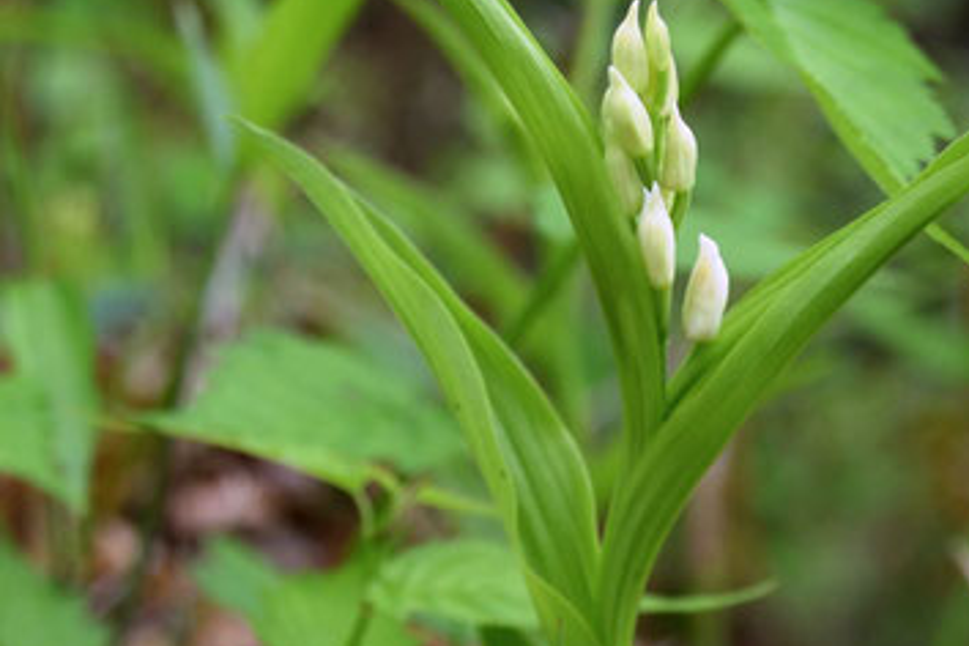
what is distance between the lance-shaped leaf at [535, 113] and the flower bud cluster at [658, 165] 0.8 inches
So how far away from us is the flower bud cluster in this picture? 13.7 inches
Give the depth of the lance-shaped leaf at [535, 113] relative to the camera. 13.7 inches
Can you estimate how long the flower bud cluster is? 1.9 inches
